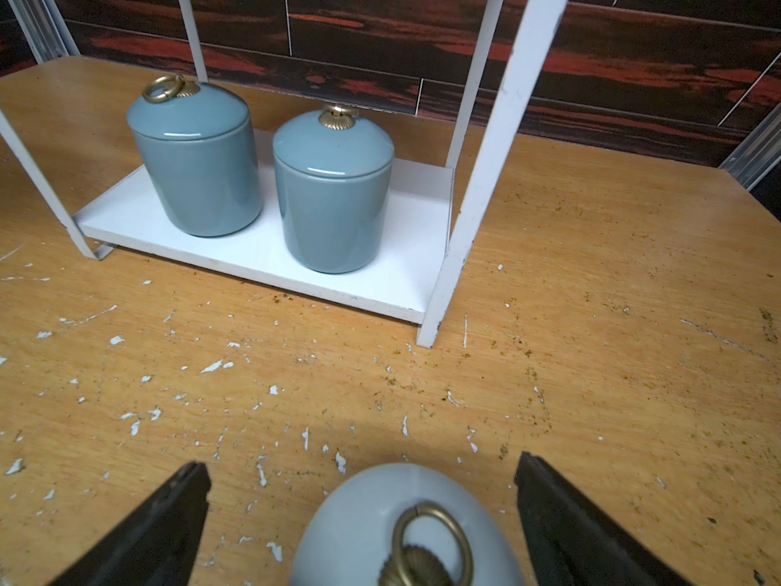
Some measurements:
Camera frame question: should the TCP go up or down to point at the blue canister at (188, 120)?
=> up
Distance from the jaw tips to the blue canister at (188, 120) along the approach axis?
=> approx. 16.3 cm
